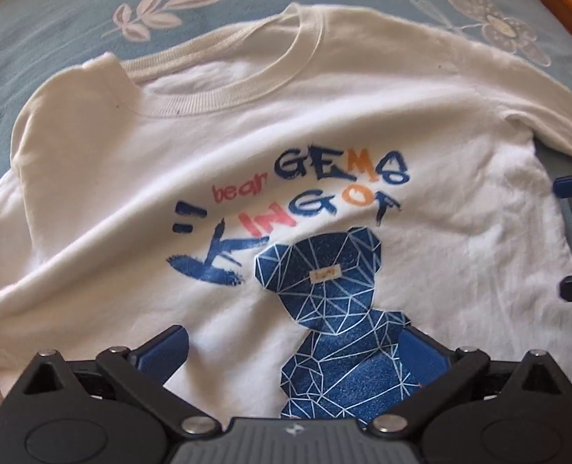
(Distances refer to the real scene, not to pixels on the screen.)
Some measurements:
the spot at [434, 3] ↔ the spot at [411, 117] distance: 232 mm.
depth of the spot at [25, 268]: 147 mm.
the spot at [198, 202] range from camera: 165 mm.
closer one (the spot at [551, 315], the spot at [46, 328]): The spot at [46, 328].
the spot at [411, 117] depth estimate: 197 mm.
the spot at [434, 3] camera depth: 284 mm.
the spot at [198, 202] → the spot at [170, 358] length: 82 mm.
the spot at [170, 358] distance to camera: 115 mm.
